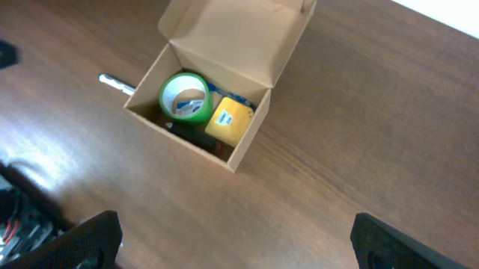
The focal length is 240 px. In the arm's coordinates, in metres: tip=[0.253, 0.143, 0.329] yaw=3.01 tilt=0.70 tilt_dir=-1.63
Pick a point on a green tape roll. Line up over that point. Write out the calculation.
Green tape roll: at (185, 81)
Where the gripper would land: (249, 206)
Error right in the image ≈ -0.118 m
Error up in the image ≈ 0.222 m
Image right, in the arm's axes = (cos(yaw), sin(yaw)) = (cos(3.01), sin(3.01)) = (-0.991, 0.131)
Image up, in the arm's axes = (-sin(yaw), cos(yaw)) = (-0.131, -0.991)
Move = error right × image right + error up × image up = -0.118 × (-0.991, 0.131) + 0.222 × (-0.131, -0.991) = (0.088, -0.235) m
New position = tip + move = (0.253, 0.143) + (0.088, -0.235) = (0.341, -0.092) m
Distance to move = √(0.088² + (-0.235)²) = 0.251 m
Lined up to begin with (within 0.02 m)? 0.251 ≥ 0.02, so no
